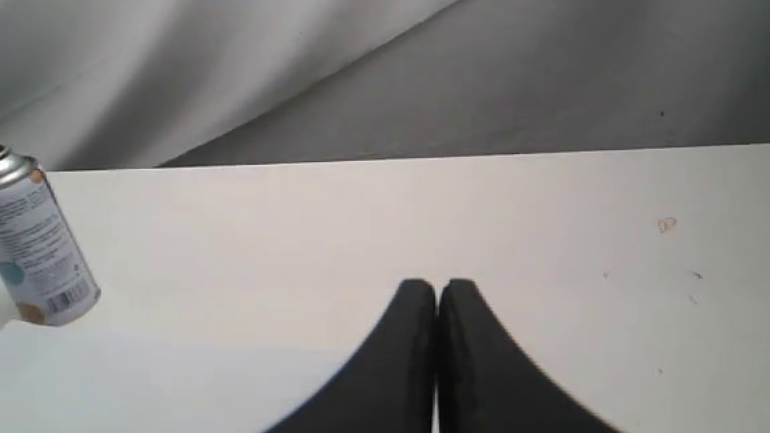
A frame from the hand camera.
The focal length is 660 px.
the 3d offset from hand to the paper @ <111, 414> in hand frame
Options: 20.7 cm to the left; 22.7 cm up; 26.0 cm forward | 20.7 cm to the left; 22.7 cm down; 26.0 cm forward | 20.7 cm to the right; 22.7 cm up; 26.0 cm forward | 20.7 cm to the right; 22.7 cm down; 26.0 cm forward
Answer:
20.7 cm to the left; 22.7 cm down; 26.0 cm forward
